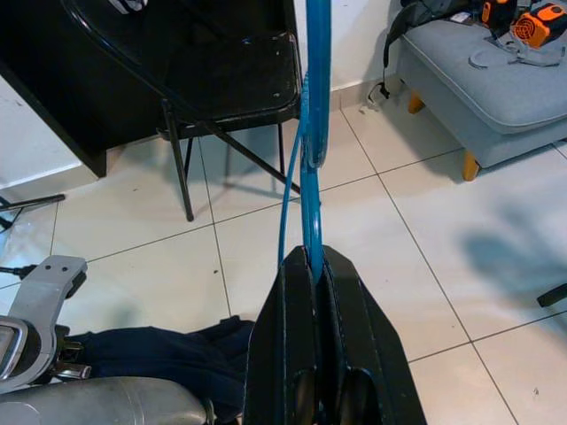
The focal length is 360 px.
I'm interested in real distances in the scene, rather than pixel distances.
point-to-point distance the spot at pixel column 223, row 289–the spot at pixel column 560, row 161 = 114 cm
the spot at pixel column 223, row 289 camera distance = 109 cm
the spot at pixel column 162, row 391 distance to camera = 38 cm
viewer distance to the spot at pixel column 560, row 161 = 113 cm
nearest to cam (the spot at pixel column 186, row 209|the spot at pixel column 467, row 308) = the spot at pixel column 467, row 308
the spot at pixel column 461, row 195 distance from lens = 113 cm
Distance (the spot at pixel column 135, row 245, the spot at pixel column 162, row 391) = 90 cm
